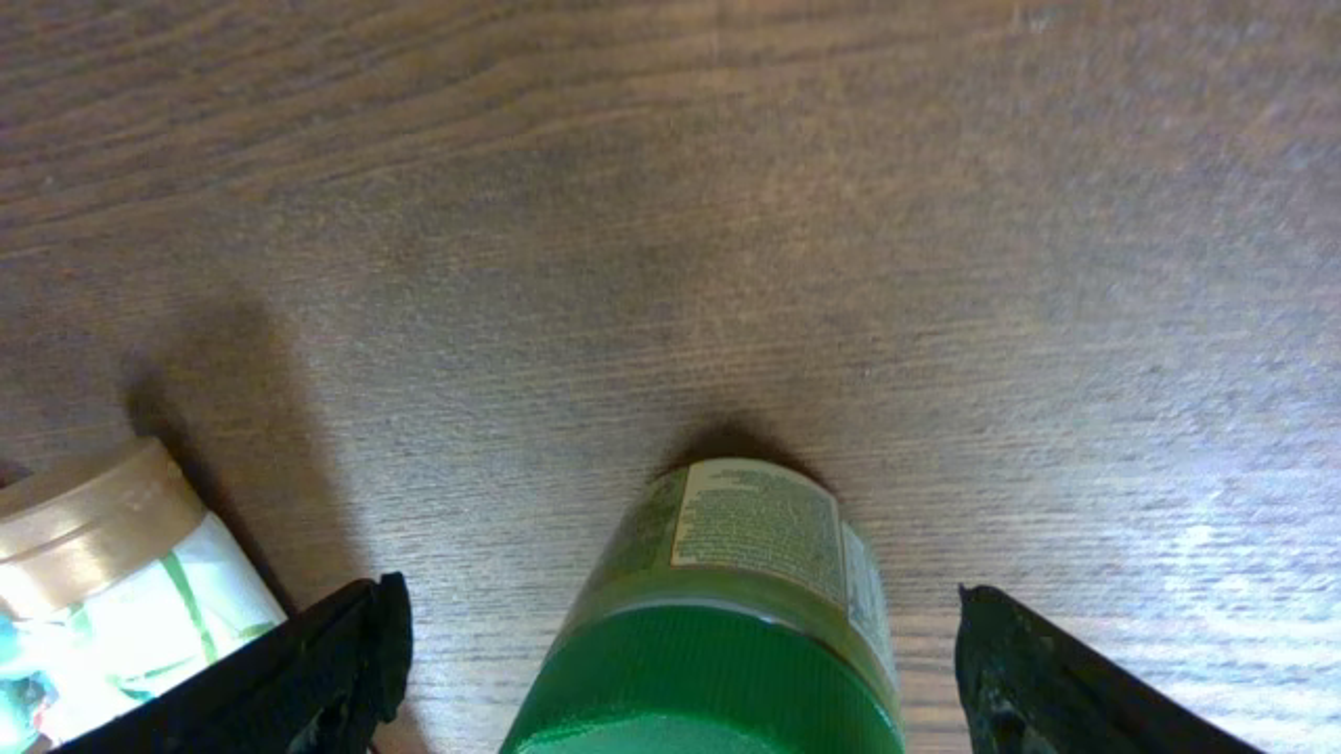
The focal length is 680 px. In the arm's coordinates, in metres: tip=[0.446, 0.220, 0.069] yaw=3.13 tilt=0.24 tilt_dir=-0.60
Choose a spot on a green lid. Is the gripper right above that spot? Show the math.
Green lid: at (673, 679)
Where the gripper would land: (703, 506)
Offset right in the picture ≈ 0.002 m
Offset up in the picture ≈ -0.007 m
Picture right, in the arm's axes = (cos(yaw), sin(yaw)) = (cos(3.13), sin(3.13)) = (-1.000, 0.012)
Picture up, in the arm's axes = (-sin(yaw), cos(yaw)) = (-0.012, -1.000)
Move = offset right × picture right + offset up × picture up = 0.002 × (-1.000, 0.012) + (-0.007) × (-0.012, -1.000) = (-0.002, 0.007) m
Goal = tip + move = (0.446, 0.220) + (-0.002, 0.007) = (0.444, 0.227) m
Length of the move = √((-0.002)² + 0.007²) = 0.007 m
Lined up (within 0.02 m)? 0.007 < 0.02, so yes
